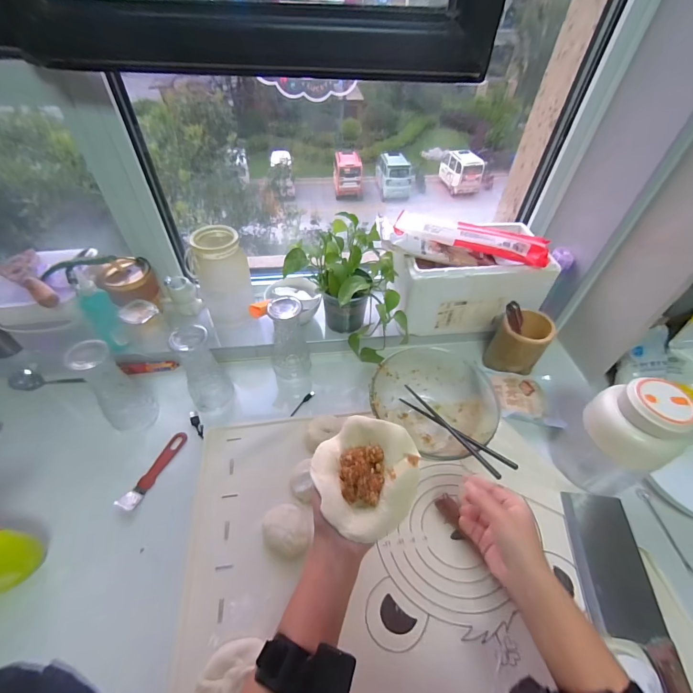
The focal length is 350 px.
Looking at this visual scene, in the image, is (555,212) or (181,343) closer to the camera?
(181,343)

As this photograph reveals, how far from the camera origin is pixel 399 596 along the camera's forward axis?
0.47 meters

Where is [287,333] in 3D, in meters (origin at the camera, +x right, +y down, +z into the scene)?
(-0.100, -0.021, 0.599)

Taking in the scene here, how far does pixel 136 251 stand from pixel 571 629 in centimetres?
83.6

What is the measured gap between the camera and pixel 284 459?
0.60 metres

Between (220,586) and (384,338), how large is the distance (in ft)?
1.51

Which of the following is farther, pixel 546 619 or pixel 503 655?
pixel 503 655

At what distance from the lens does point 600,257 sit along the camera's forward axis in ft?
2.12

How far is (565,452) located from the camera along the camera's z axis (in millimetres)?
590

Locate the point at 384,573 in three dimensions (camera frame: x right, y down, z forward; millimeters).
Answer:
(52, 311, 486)

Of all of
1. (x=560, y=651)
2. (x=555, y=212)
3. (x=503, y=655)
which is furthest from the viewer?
(x=555, y=212)

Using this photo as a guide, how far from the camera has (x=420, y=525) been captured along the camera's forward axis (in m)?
0.53

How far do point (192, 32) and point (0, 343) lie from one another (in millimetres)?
618

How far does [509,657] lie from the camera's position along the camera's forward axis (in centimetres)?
43.3

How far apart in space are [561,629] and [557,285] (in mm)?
606

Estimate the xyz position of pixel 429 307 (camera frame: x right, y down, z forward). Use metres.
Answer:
(0.157, -0.073, 0.668)

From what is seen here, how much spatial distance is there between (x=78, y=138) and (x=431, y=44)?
0.53 m

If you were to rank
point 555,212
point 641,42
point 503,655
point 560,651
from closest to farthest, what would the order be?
point 560,651, point 503,655, point 641,42, point 555,212

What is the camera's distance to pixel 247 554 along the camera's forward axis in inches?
19.62

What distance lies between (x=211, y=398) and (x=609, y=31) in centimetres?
84.6

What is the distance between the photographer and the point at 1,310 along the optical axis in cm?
59.9

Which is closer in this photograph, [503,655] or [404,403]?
[503,655]

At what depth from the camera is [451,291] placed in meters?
0.65
